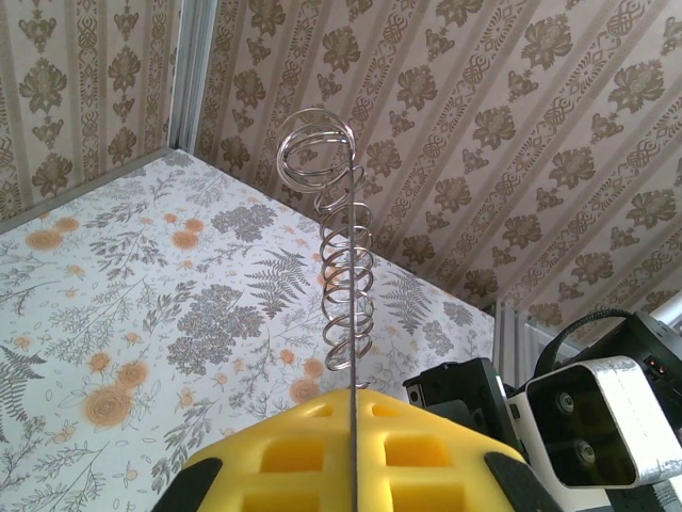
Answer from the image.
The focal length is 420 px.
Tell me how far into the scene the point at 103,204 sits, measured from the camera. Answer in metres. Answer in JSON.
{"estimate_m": 0.644}
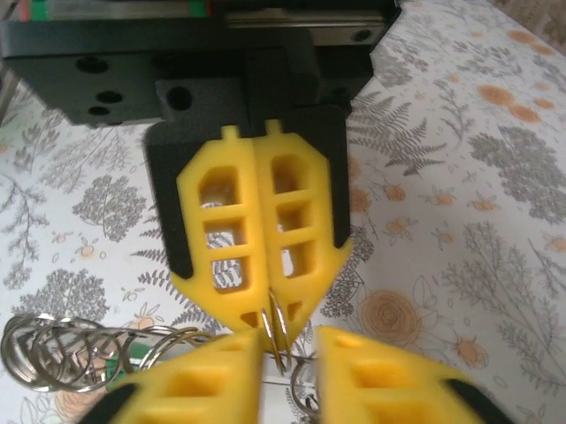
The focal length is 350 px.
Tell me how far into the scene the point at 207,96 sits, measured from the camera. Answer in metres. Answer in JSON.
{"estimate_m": 0.086}
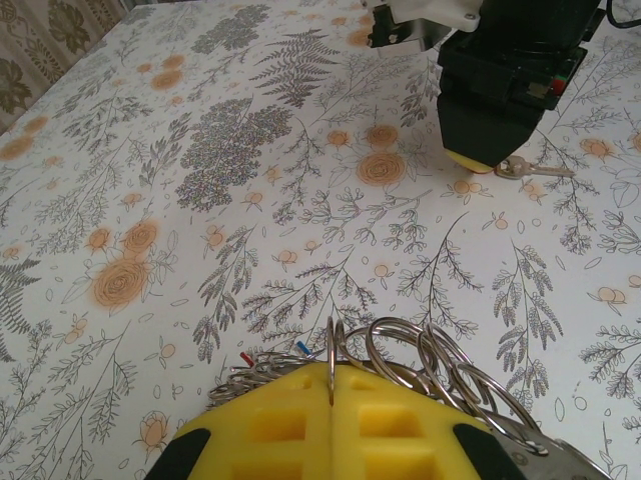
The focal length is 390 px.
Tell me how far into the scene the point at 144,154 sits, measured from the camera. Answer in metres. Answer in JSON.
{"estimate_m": 0.384}
